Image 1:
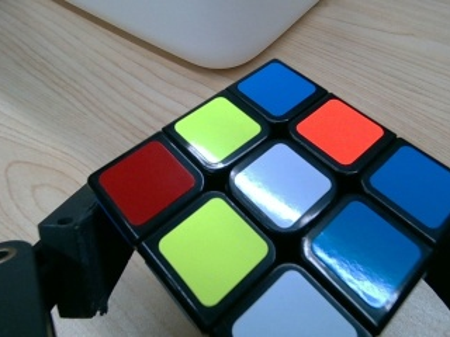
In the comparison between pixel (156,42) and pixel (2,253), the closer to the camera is pixel (2,253).
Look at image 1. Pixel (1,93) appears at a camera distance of 19 cm.
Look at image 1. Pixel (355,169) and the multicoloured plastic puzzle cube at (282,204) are 2 cm apart.
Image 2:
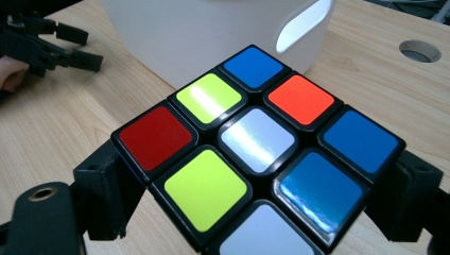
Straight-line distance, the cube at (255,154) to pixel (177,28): 15 cm.
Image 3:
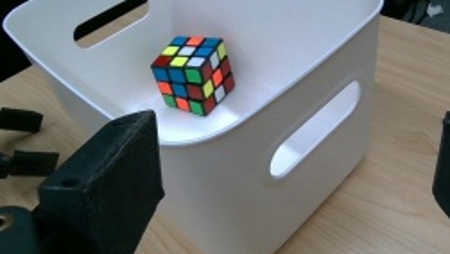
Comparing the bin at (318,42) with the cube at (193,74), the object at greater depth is the cube.
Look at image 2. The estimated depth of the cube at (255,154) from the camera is 7 cm.
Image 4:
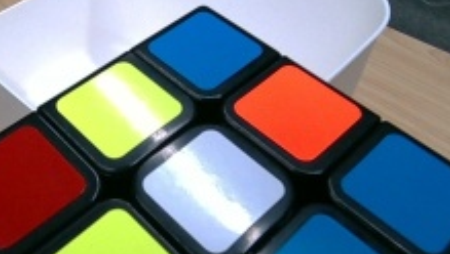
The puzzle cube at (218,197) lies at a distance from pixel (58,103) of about 3 cm.
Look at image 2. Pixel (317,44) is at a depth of 25 cm.
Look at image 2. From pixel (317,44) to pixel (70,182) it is 30 cm.
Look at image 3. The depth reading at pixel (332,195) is 31 cm.
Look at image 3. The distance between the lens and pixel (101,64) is 40 cm.
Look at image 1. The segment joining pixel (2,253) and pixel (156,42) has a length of 14 cm.
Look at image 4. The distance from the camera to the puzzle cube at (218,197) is 7 cm.
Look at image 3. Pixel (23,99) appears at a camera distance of 52 cm.
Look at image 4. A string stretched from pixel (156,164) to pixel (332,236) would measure 3 cm.
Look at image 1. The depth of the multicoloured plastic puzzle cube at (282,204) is 7 cm.
